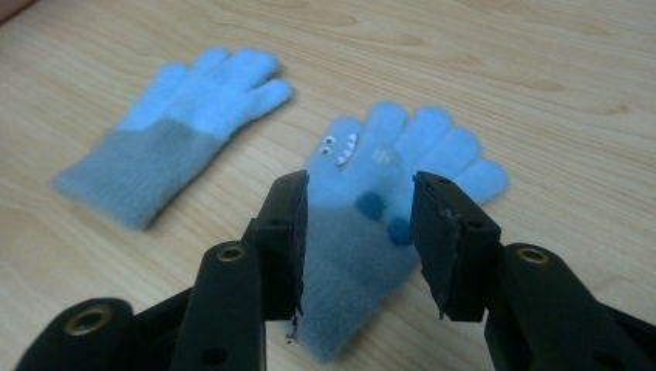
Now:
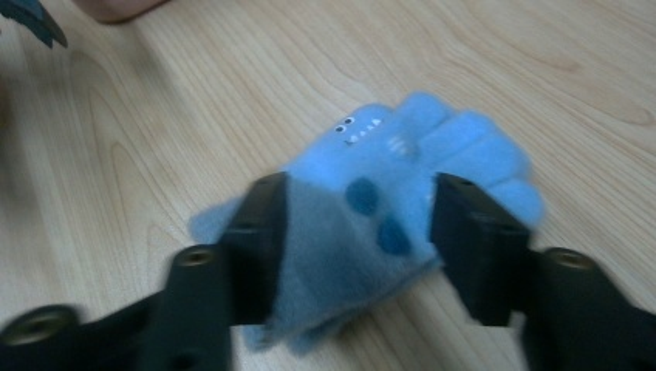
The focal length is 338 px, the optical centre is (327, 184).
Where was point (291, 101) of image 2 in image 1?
[102, 84]
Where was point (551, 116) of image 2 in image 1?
[294, 36]
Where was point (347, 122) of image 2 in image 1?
moved
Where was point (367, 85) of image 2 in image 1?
[161, 56]
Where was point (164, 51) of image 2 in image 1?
out of view
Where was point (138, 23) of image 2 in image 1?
out of view
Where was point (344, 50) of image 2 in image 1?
[139, 39]
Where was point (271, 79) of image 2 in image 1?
[82, 75]
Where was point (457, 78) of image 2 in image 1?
[227, 32]
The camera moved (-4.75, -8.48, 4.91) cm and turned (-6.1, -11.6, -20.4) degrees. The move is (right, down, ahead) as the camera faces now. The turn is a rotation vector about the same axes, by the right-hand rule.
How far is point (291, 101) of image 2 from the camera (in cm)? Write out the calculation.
Same point in image 1: (102, 84)
Lens distortion: small
Corrected for the turn = (102, 84) rotated by (6.1, 11.6, 20.4) degrees = (232, -3)
Shift in y = -3 − 101 = -104 px
Pixels from centre = -3 − 184 = -187 px
Depth = (focal length × move down − pixels from centre × move ahead) / shift = (338 × (-8.48) − (-187) × 4.91) / (-104) = (-2866.24 − (-918.17)) / (-104) = -1948.07 / (-104) = 18.7 cm
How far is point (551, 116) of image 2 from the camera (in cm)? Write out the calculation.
Same point in image 1: (294, 36)
Lens distortion: small
Corrected for the turn = (294, 36) rotated by (6.1, 11.6, 20.4) degrees = (426, -1)
Shift in x = 426 − 551 = -125 px
Pixels from centre = 426 − 327 = 99 px
Depth = (focal length × move right − pixels from centre × move ahead) / shift = (338 × (-4.75) − 99 × 4.91) / (-125) = (-1605.5 − 486.09) / (-125) = -2091.59 / (-125) = 16.7 cm
